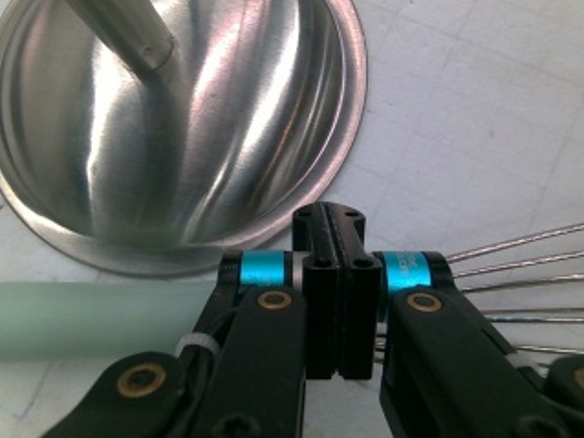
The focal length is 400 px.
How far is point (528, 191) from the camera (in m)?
0.133
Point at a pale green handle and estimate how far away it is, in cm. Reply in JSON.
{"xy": [35, 319], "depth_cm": 13.2}
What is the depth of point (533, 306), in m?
0.127
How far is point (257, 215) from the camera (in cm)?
13.5
